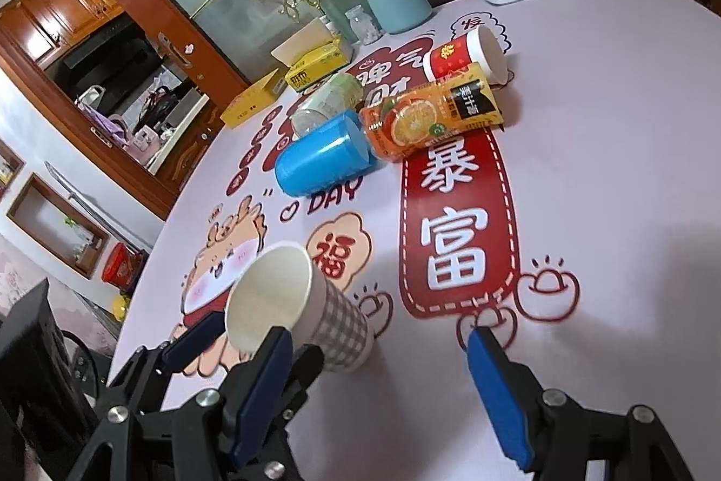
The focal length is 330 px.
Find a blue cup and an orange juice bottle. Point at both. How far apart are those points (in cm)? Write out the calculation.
Blue cup: pixel (331, 154), depth ≈ 31.4 cm
Orange juice bottle: pixel (427, 115), depth ≈ 27.0 cm
Difference in the image plane ≈ 9.2 cm
Depth difference = 31.4 - 27.0 = 4.4 cm
Distance = sqrt(difference in the image plane^2 + depth difference^2) = sqrt(9.2^2 + 4.4^2) = 10.2 cm
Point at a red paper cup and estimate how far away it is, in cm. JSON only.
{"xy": [479, 46], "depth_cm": 27.2}
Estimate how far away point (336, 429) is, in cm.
20.3
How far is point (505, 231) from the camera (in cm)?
22.4
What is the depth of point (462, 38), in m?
0.29
